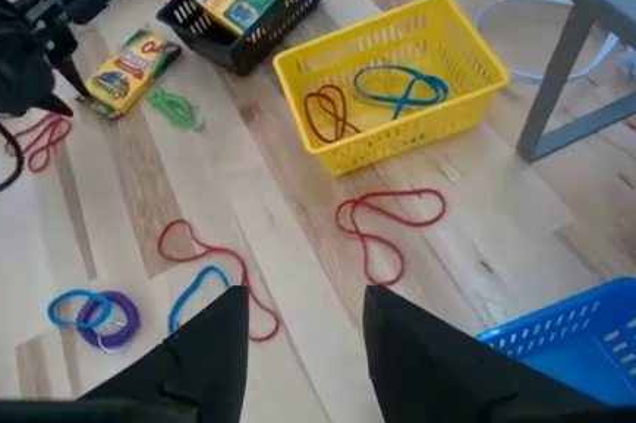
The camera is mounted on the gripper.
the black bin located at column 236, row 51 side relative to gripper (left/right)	left
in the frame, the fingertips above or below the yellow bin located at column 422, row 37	below
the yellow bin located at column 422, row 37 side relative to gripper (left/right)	right
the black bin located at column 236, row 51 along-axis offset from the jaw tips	38.1 centimetres
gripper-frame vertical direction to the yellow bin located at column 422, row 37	up
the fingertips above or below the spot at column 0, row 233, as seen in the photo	below
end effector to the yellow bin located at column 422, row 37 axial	35.1 centimetres
